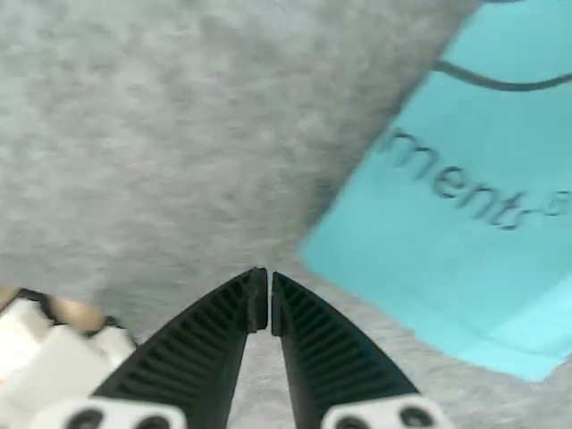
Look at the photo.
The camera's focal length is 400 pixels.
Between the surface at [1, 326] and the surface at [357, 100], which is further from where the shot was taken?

the surface at [1, 326]

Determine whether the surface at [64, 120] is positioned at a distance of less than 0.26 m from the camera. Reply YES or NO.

YES

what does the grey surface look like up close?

it has a mottled, speckled look with lighter and darker grey patches.

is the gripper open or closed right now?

it looks closed, with the tips of its two black fingers just about touching.

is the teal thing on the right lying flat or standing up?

it's lying flat on the grey surface.

